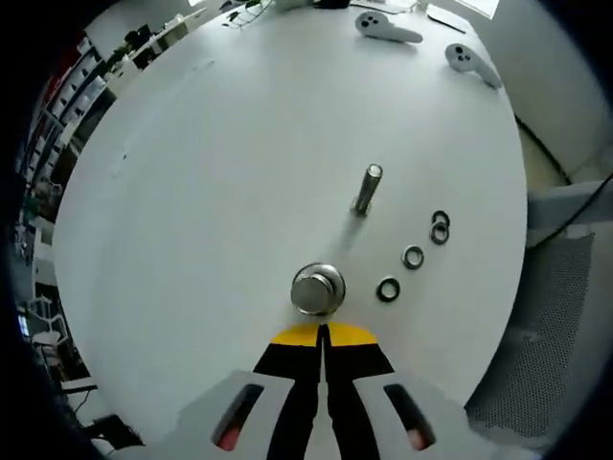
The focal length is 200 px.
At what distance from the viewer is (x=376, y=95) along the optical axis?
0.203m

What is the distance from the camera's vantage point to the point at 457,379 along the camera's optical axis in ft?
0.415

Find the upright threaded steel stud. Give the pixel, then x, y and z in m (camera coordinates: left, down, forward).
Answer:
(368, 188), at (-0.031, -0.029, 0.125)

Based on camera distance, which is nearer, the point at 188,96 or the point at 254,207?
the point at 254,207

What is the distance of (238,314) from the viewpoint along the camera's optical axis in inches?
6.14

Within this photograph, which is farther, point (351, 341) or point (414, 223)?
point (414, 223)

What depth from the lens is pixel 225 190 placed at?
18.4 cm

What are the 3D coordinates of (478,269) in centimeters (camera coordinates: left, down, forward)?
(-15.4, 3.4, 15.1)

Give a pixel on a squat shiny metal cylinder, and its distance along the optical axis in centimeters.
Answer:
(318, 288), 9.5 centimeters

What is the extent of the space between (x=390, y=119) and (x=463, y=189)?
110mm

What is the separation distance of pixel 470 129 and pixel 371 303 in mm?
255

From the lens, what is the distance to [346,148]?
186 mm

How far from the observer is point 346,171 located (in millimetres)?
180

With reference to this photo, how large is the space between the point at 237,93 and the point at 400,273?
0.999ft

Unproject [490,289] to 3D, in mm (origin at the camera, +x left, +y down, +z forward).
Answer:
(-173, 56, 145)

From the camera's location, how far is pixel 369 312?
151 mm

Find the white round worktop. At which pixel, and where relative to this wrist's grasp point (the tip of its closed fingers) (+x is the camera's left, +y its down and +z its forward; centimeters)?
(192, 191), offset (13.6, -9.8, 6.3)

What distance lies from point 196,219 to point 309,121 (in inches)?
6.20

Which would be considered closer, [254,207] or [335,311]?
[335,311]

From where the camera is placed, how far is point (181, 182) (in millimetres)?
191
